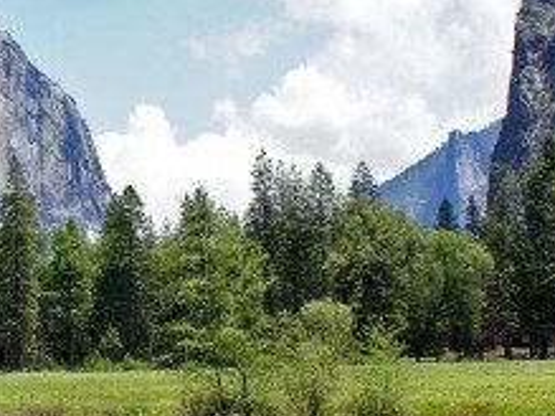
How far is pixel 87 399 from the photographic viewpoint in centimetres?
5077

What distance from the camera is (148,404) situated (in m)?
47.9

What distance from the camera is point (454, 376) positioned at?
67126 mm

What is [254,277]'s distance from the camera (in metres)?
47.5

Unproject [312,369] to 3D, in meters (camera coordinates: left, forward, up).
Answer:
(-1.13, 41.55, -5.51)

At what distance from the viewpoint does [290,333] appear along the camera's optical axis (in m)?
43.8

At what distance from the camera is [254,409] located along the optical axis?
42.7 metres

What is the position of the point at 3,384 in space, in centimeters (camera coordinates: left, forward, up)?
(1631, 6956, -1062)

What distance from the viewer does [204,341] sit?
43194 mm

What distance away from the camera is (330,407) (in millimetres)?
41823

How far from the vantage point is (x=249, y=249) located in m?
51.9

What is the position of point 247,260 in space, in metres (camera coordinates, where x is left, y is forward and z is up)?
(1.26, 47.64, -2.07)
